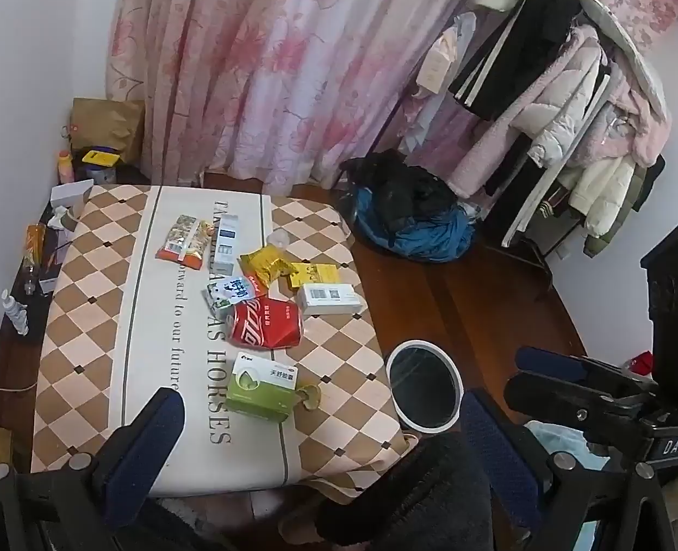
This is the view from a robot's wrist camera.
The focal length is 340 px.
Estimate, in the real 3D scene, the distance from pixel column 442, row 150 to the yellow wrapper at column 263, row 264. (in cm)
~140.8cm.
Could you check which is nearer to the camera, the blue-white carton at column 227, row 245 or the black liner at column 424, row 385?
The blue-white carton.
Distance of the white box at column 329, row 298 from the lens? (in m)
~0.563m.
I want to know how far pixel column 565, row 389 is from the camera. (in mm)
~112mm.
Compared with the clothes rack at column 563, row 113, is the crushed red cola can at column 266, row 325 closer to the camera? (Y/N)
Y.
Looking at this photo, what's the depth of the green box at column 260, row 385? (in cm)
~39.7cm.
